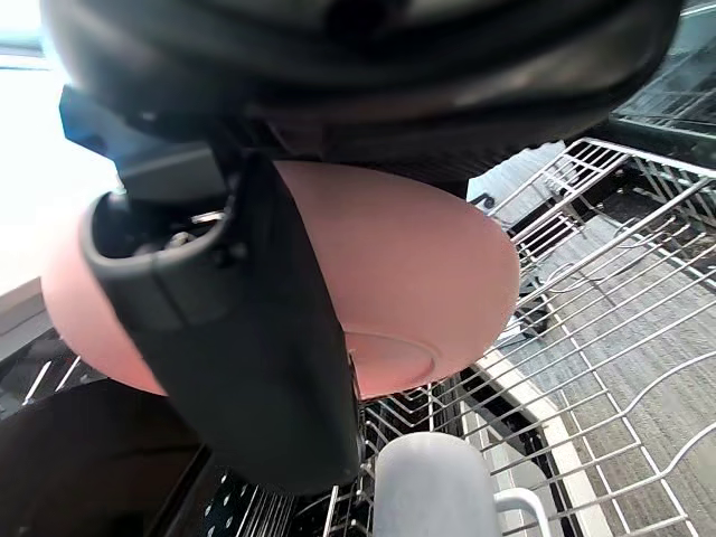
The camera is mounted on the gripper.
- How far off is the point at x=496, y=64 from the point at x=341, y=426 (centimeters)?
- 6.9 centimeters or so.
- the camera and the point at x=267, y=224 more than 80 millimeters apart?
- No.
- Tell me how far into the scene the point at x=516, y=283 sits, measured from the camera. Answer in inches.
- Roughly 4.0 inches.
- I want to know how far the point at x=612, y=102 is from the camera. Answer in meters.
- The camera is 0.050 meters from the point at x=612, y=102.
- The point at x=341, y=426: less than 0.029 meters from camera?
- No.
